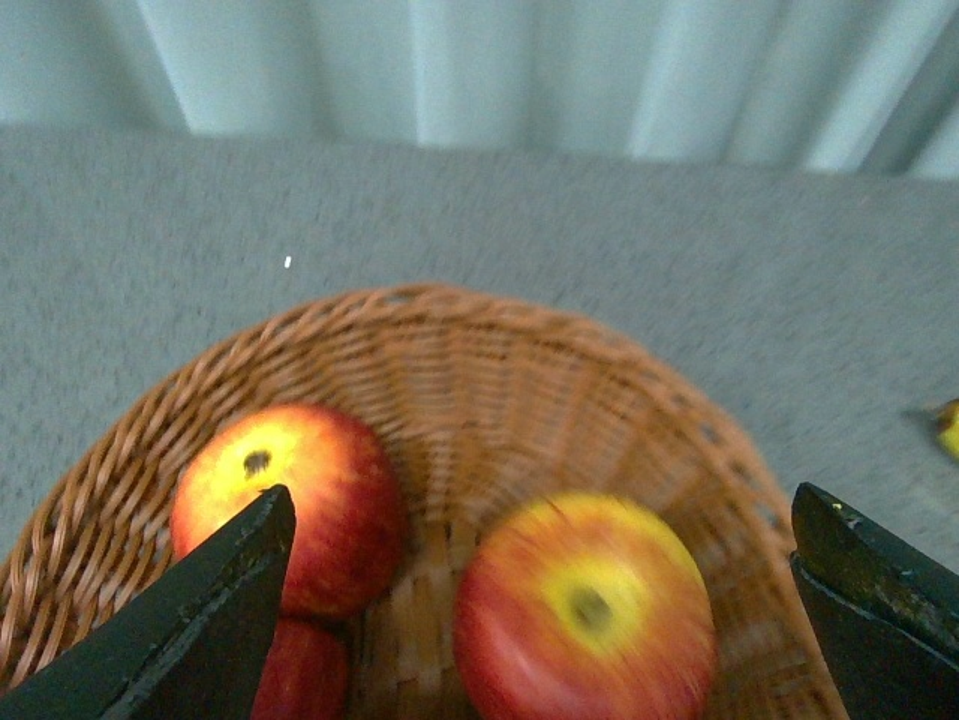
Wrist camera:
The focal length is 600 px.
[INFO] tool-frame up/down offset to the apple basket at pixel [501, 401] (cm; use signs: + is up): -6.2
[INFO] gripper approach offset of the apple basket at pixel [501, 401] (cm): 12.5
